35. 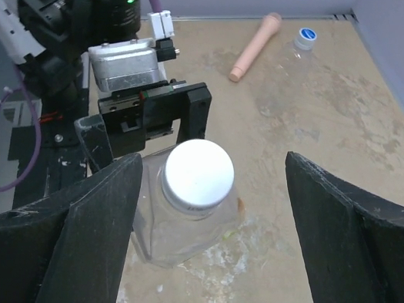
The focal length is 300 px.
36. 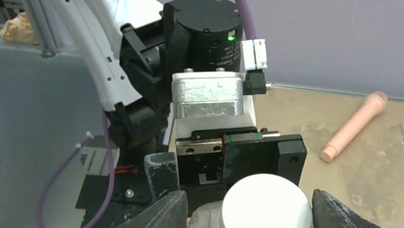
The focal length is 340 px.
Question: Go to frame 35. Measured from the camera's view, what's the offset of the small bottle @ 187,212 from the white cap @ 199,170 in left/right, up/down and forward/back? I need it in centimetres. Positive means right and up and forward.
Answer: [-0.6, -2.3, 0.0]

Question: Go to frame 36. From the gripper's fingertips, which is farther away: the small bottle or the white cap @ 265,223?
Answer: small bottle

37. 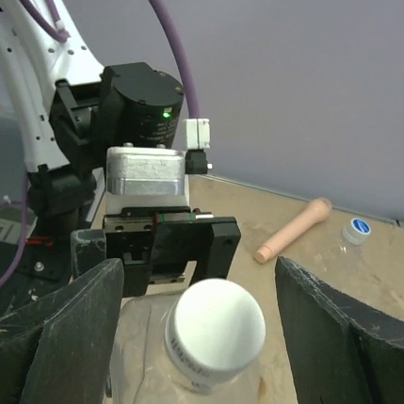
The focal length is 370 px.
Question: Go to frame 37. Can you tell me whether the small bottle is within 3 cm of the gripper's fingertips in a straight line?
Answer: No

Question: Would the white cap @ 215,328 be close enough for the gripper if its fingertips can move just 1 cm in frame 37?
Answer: No

